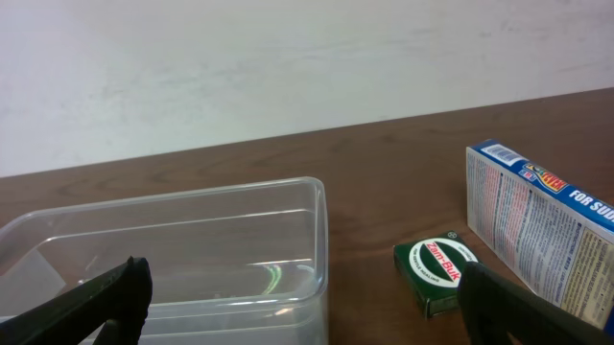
With the gripper as reference, the green box at (432,259) sits to the right.
Along where the gripper points, the separation between its tips and the green box at (432,259) is 0.144 m.
